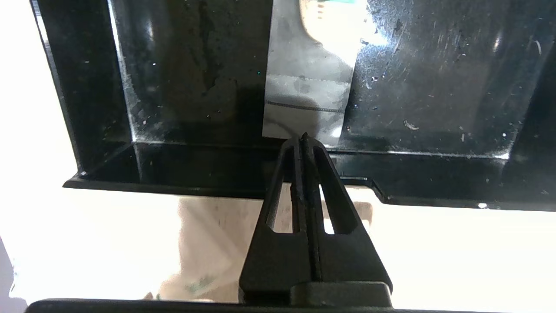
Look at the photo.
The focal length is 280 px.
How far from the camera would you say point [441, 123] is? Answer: 13.5 centimetres
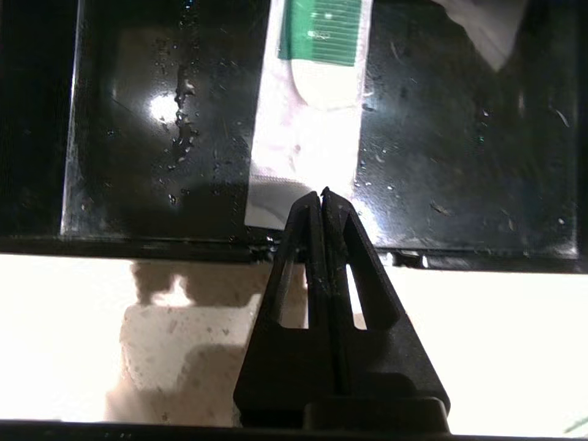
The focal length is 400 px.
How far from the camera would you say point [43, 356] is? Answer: 14.7 centimetres
